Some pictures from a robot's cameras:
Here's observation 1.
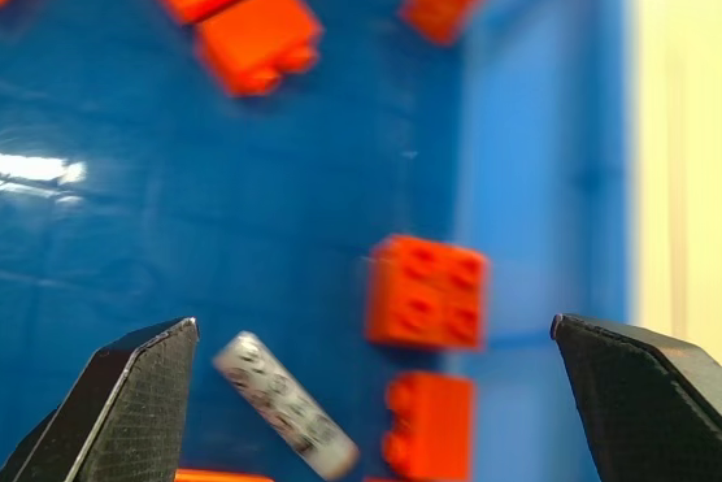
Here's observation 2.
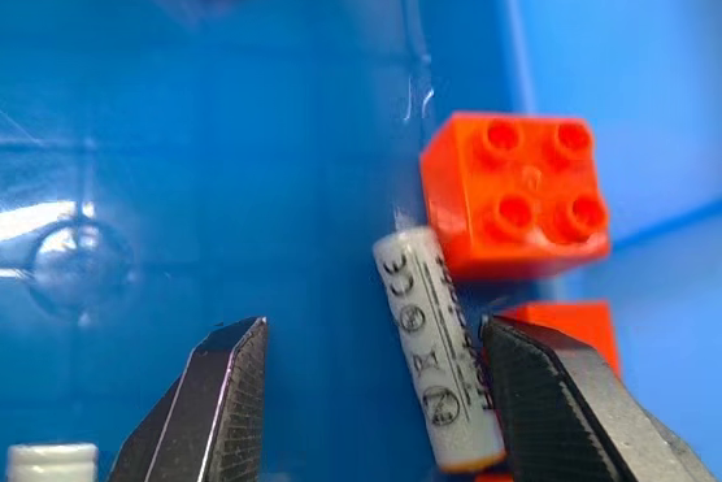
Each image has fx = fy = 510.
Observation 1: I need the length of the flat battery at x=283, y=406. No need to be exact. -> It's about 48 mm long.
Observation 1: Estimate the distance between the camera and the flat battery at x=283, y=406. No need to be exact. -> The flat battery at x=283, y=406 sits about 139 mm away.
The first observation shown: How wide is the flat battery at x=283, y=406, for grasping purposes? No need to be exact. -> About 13 mm.
